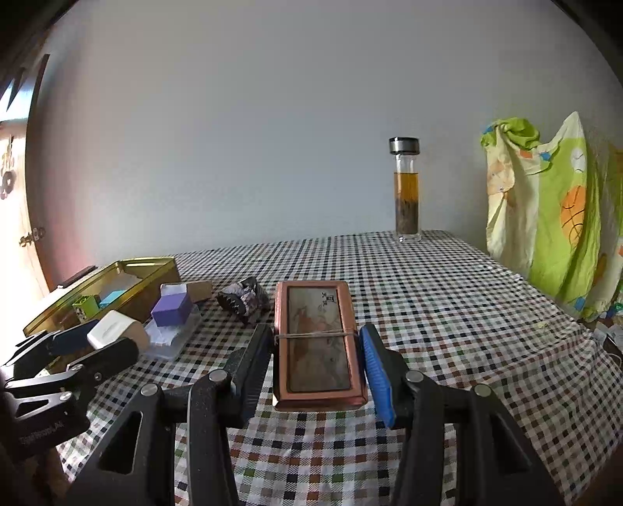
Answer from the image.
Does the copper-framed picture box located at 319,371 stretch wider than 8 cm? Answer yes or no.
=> no
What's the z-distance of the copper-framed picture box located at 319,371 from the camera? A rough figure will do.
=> 0.10 m
